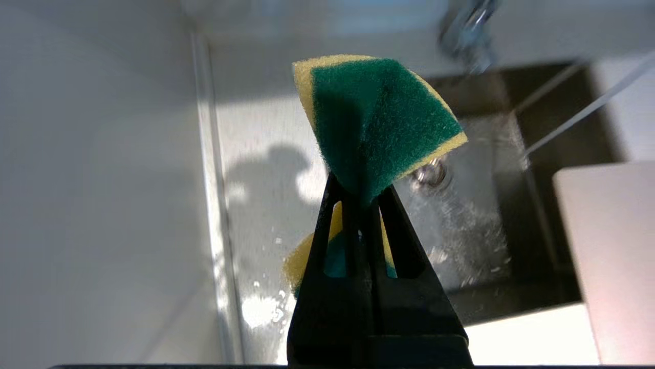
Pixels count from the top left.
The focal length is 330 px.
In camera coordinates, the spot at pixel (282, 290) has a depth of 0.48 metres.
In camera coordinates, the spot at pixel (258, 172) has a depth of 0.53 metres.
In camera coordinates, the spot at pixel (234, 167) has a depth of 0.53 metres.
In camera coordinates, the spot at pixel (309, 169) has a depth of 0.53 metres.
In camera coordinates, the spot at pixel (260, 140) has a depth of 0.54 metres.
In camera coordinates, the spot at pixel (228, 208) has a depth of 0.51 metres.
